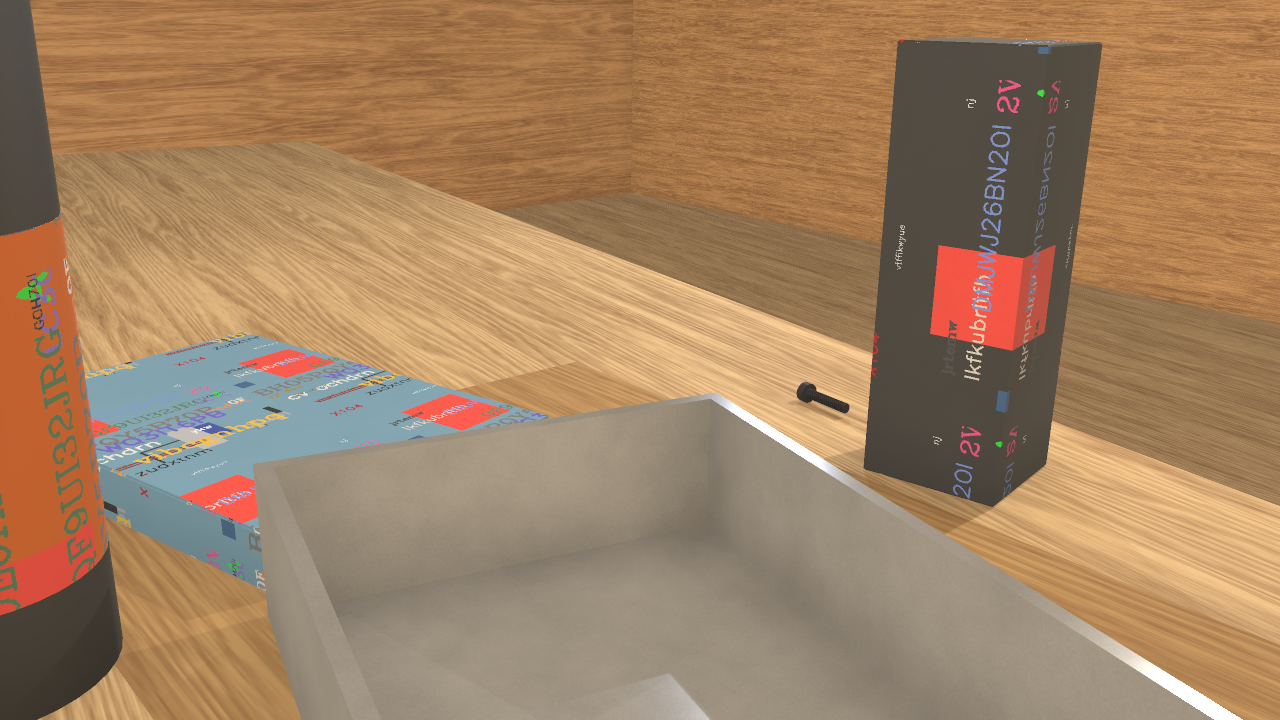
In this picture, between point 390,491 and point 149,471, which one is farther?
point 149,471

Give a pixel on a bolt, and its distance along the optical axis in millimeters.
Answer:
(813, 395), 646 millimeters

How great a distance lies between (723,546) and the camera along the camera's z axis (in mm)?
474

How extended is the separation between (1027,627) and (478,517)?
213 mm

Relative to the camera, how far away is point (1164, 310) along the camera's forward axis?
318.6 centimetres

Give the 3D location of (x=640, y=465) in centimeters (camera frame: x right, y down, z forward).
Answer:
(0.0, 4.4, 46.9)

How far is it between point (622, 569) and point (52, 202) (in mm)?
244

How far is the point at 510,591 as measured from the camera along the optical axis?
1.430 feet

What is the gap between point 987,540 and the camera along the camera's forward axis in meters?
0.489

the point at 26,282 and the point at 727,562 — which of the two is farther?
the point at 727,562

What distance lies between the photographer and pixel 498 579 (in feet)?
1.459

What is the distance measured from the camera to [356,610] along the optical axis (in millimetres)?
421

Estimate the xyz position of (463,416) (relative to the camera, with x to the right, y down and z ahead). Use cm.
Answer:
(-8.7, 2.8, 55.4)

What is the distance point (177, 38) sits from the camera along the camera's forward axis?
3.559 meters

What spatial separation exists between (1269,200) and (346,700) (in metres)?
3.319

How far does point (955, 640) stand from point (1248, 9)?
3.200 meters

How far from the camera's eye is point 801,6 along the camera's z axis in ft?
13.388

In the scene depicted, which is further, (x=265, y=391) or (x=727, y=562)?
(x=265, y=391)
